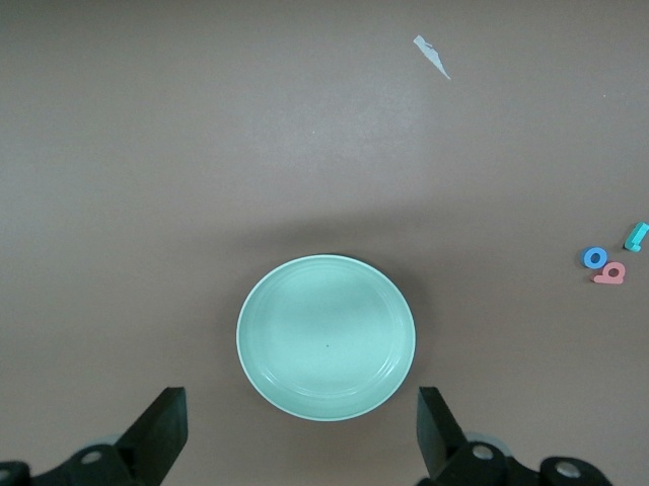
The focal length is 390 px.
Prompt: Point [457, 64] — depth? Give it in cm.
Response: 40.0 cm.

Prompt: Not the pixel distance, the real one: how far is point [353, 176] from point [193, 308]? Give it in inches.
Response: About 9.4 in apart.

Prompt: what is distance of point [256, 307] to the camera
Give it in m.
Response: I'd say 0.442 m.

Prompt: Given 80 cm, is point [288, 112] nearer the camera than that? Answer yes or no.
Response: yes

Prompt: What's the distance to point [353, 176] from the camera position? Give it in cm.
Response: Looks like 42.4 cm.

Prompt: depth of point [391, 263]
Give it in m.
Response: The camera is 0.441 m from point [391, 263].

